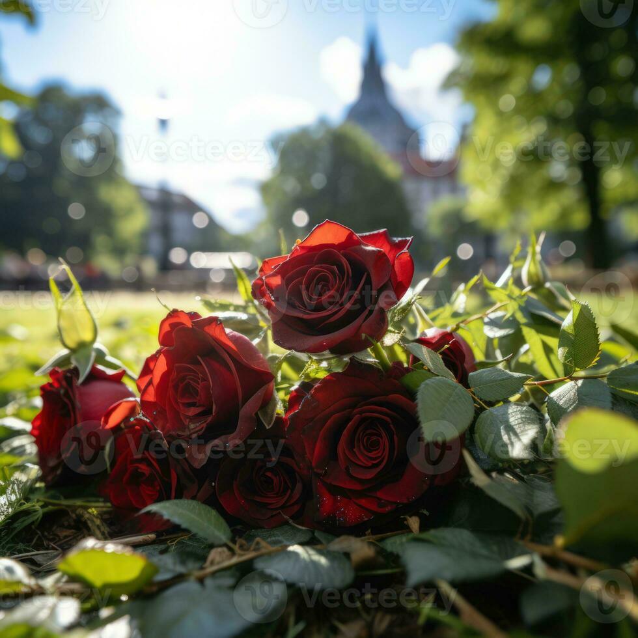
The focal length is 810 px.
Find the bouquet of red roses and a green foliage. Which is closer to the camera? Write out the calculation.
Bouquet of red roses: pixel (270, 397), depth ≈ 43.4 cm
Green foliage: pixel (108, 567), depth ≈ 35.5 cm
Comparison: 35.5 < 43.4
Answer: green foliage
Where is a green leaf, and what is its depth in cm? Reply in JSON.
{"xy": [460, 556], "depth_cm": 35.1}
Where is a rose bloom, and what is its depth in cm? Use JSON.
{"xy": [364, 445], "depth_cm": 41.9}
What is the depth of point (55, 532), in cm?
50.9
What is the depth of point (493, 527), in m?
0.39
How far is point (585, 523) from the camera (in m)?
0.33
